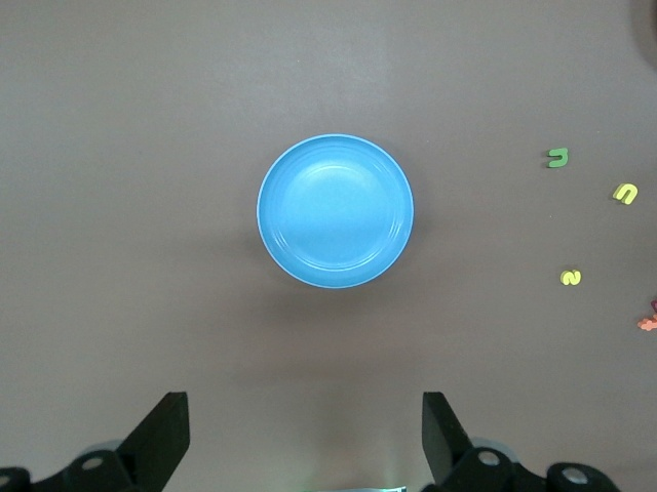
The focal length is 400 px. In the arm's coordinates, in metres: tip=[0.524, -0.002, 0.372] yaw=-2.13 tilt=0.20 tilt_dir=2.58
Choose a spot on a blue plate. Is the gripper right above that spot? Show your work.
Blue plate: at (334, 211)
Going straight down, the gripper lands at: (323, 217)
Offset right in the picture ≈ 0.014 m
Offset up in the picture ≈ 0.008 m
Picture right, in the arm's axes = (cos(yaw), sin(yaw)) = (cos(-2.13), sin(-2.13)) = (-0.531, -0.848)
Picture up, in the arm's axes = (-sin(yaw), cos(yaw)) = (0.848, -0.531)
Move = offset right × picture right + offset up × picture up = 0.014 × (-0.531, -0.848) + 0.008 × (0.848, -0.531) = (-0.001, -0.016) m
Goal = tip + move = (0.524, -0.002) + (-0.001, -0.016) = (0.523, -0.018) m
Length of the move = √((-0.001)² + (-0.016)²) = 0.016 m
Lined up (within 0.02 m)? 0.016 < 0.02, so yes
